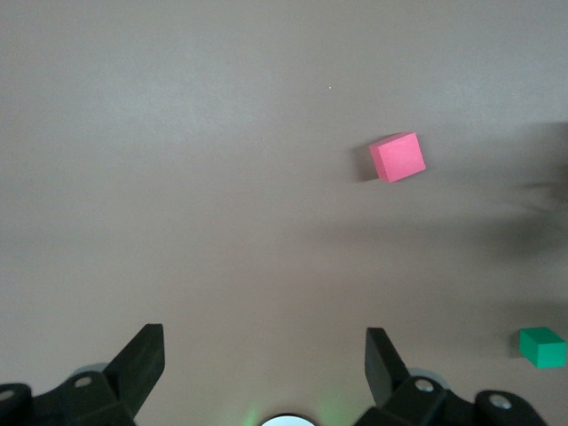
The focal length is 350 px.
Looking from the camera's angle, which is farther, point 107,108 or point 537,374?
point 537,374

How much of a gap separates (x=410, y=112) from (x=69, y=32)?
0.563 m

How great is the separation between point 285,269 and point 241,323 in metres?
0.139

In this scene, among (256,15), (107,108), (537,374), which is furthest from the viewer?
(537,374)

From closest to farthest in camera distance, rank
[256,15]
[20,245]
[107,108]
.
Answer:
[256,15]
[107,108]
[20,245]

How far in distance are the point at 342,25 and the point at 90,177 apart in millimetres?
491

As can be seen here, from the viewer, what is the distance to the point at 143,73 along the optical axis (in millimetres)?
555

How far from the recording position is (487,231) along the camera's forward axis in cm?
60.9

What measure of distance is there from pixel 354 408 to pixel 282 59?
678 mm

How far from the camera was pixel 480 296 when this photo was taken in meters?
0.639

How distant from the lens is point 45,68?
556mm

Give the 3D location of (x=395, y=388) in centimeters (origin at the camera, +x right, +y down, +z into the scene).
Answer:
(3.6, 5.7, 11.3)

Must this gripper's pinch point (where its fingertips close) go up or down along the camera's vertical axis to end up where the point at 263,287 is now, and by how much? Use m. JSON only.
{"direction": "down", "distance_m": 0.068}

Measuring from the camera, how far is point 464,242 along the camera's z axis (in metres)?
0.615

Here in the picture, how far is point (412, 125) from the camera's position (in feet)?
1.866

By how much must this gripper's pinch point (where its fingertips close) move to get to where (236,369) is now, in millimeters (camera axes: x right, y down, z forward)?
(-90, 241, 516)

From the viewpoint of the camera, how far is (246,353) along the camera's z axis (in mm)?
672

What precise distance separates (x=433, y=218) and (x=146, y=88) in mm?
535

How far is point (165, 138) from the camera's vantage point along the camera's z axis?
579 mm

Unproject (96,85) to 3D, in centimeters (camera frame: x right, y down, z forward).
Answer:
(-31.3, -21.6, 56.1)

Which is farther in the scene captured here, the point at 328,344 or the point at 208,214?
the point at 328,344

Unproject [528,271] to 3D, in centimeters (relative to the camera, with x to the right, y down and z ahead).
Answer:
(44.4, 10.0, 62.6)

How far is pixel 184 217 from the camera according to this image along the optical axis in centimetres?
61.1

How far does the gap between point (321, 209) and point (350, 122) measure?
155 millimetres

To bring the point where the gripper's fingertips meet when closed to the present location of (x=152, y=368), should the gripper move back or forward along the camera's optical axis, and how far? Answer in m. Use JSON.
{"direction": "back", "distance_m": 0.025}

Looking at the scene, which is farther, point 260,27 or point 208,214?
point 208,214

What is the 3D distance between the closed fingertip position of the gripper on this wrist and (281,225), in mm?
450
